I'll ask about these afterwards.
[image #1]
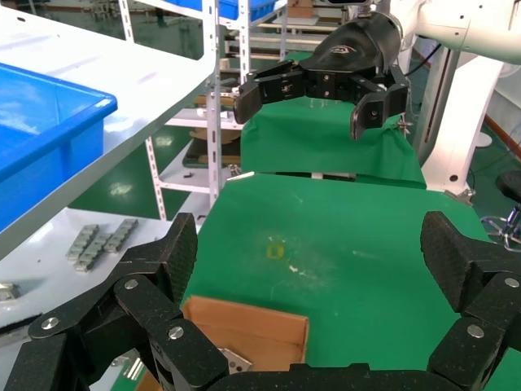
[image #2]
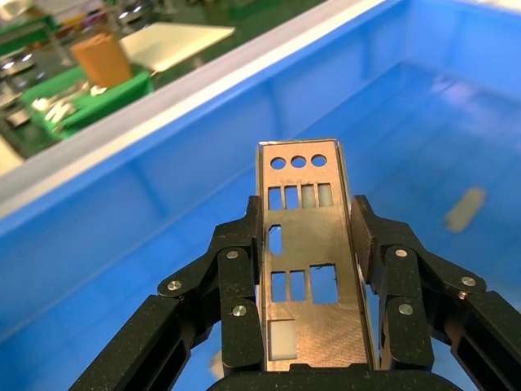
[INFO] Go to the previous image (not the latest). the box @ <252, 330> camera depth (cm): 52
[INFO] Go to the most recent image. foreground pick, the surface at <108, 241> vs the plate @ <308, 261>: plate @ <308, 261>
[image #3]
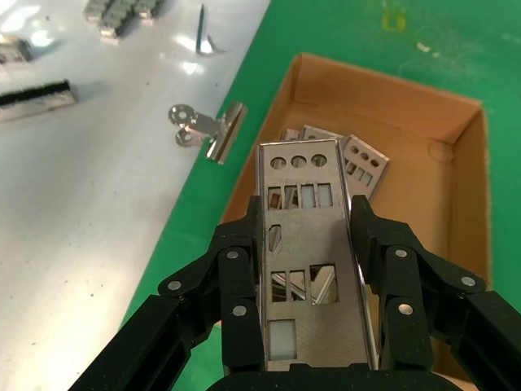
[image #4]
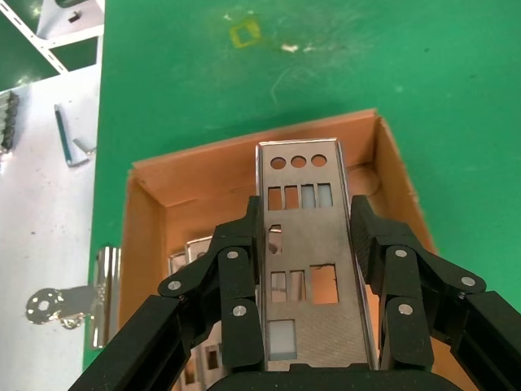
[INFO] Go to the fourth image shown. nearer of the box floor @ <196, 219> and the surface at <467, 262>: surface at <467, 262>
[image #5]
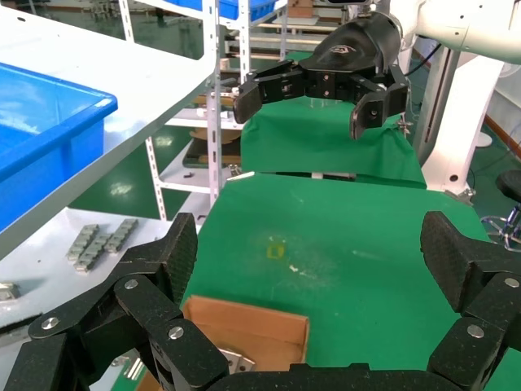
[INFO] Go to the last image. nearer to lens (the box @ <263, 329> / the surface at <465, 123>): box @ <263, 329>
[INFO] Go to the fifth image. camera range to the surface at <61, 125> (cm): 32
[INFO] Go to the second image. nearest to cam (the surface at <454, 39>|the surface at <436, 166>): surface at <436, 166>
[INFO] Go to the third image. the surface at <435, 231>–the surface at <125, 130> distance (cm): 34
